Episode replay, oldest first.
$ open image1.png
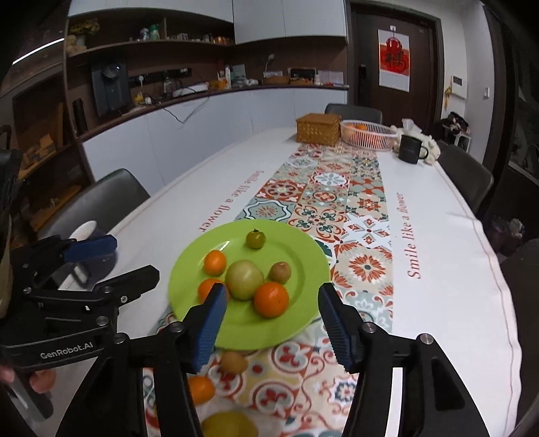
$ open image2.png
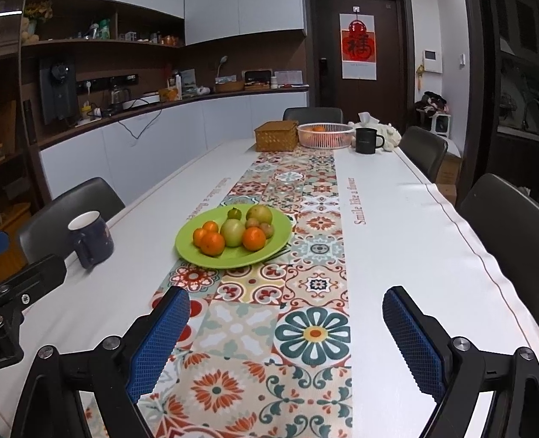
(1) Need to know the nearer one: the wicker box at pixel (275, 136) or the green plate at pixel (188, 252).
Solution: the green plate
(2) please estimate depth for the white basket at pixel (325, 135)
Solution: ~102 cm
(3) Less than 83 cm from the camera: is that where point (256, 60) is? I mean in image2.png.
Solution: no
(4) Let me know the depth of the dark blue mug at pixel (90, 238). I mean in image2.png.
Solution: ~42 cm
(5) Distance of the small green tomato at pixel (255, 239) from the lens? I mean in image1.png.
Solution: ~31 cm
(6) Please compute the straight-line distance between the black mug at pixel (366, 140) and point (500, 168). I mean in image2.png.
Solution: ~151 cm
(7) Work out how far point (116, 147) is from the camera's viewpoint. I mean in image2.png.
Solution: ~117 cm
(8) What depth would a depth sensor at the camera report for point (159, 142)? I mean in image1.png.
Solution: ~95 cm
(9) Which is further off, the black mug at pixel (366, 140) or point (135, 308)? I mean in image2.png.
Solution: the black mug at pixel (366, 140)
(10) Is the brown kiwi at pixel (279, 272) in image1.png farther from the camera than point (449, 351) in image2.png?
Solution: yes
